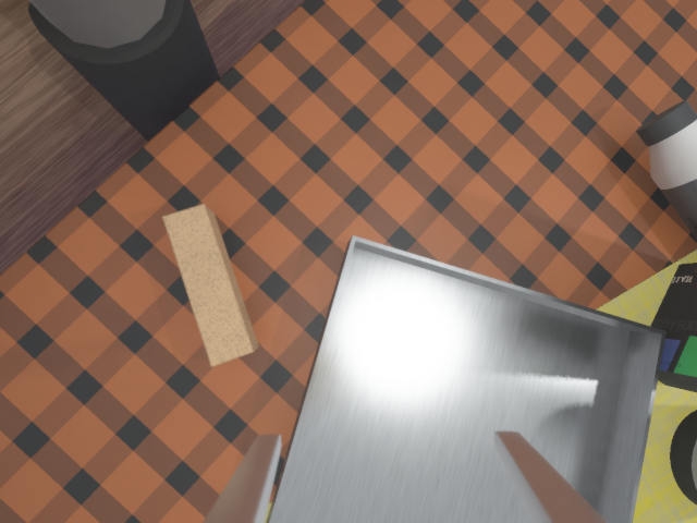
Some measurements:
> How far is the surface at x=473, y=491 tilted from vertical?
about 90 deg
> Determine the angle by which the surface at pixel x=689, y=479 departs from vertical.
about 1 deg
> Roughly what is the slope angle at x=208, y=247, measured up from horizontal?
about 0 deg
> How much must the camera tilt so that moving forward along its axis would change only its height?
about 8 deg
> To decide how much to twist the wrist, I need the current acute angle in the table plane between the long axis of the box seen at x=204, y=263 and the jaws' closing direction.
about 71 deg
